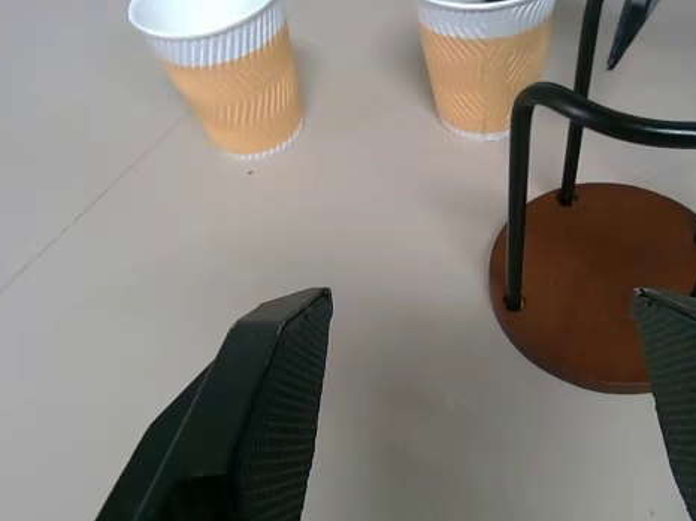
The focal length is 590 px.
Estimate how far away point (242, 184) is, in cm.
33.2
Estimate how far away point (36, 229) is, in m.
0.330
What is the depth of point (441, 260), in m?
0.286
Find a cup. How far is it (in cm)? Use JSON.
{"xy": [211, 15], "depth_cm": 32.5}
